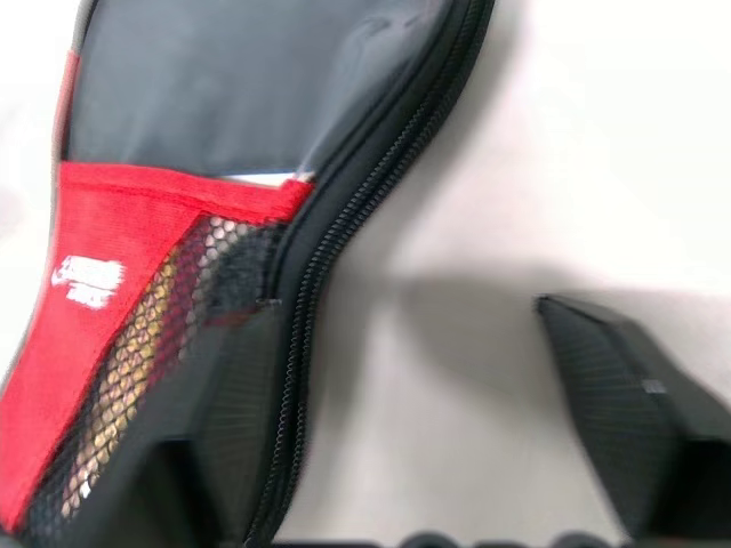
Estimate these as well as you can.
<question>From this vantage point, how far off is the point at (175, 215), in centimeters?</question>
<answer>14 centimeters.</answer>
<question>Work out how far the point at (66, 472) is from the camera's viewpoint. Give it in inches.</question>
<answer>5 inches.</answer>
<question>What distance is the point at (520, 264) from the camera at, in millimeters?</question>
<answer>113 millimeters.</answer>
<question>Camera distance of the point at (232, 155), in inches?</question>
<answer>6 inches.</answer>
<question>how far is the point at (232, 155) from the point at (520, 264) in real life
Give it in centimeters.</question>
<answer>10 centimeters.</answer>
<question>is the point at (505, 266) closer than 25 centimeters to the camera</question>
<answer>Yep.</answer>
